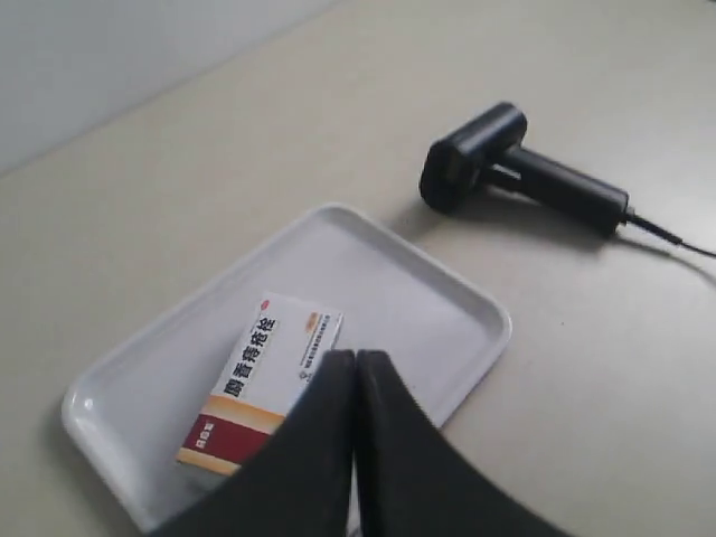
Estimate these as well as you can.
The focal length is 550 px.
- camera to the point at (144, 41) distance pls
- 580mm.
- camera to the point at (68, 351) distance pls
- 399mm.
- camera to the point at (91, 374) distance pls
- 386mm.
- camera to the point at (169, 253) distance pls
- 464mm.
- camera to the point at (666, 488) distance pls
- 327mm.
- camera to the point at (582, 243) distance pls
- 463mm.
